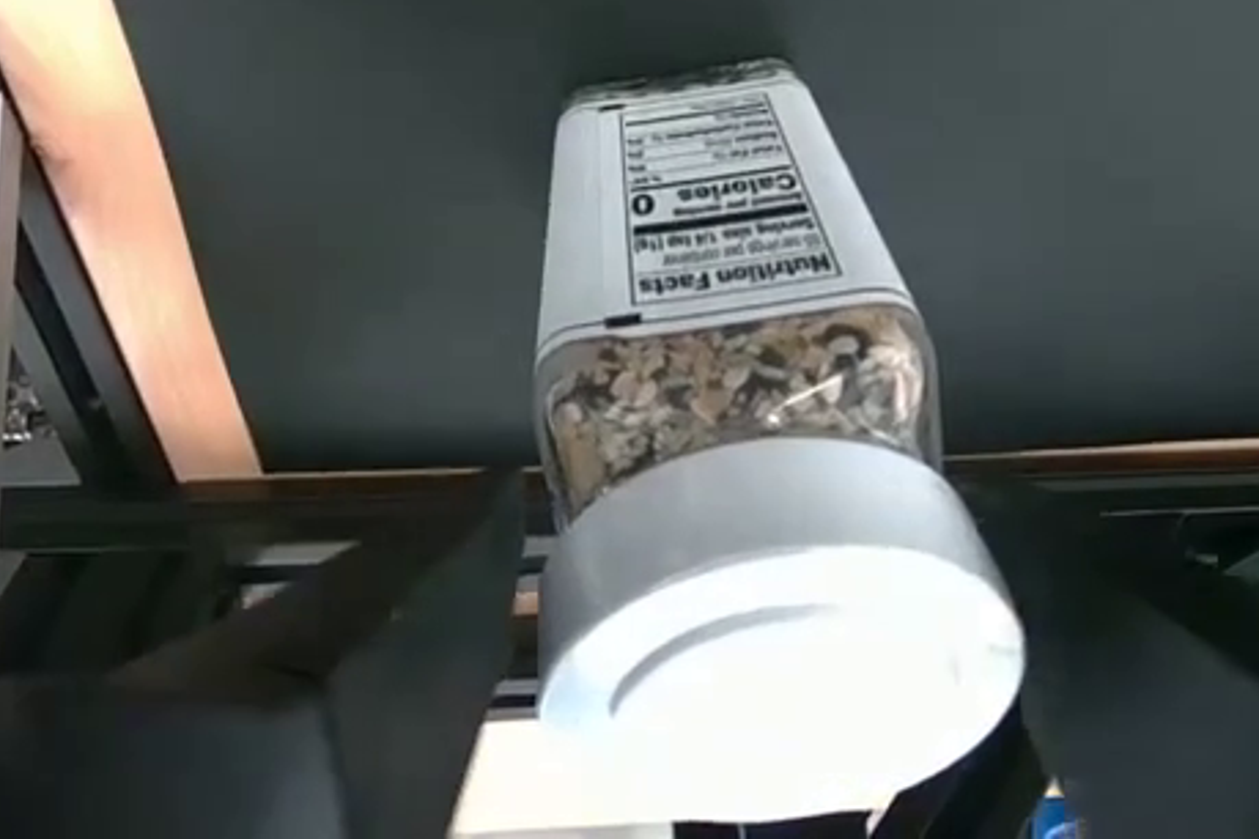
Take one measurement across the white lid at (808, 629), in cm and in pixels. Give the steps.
Physical span: about 4.0 cm
Edge pixels: (544, 629), (1018, 629)
Span in the image = 1018 - 544 = 474 px
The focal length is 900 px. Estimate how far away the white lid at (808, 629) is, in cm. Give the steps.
Depth = focal length * physical span / span in the image = 900 * 4.0 / 474 = 7.6 cm
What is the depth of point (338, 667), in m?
0.063
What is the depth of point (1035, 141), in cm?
16.3
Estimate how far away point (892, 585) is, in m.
0.070
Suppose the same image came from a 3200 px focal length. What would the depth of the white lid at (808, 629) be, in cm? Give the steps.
Depth = focal length * physical span / span in the image = 3200 * 4.0 / 474 = 27.0 cm
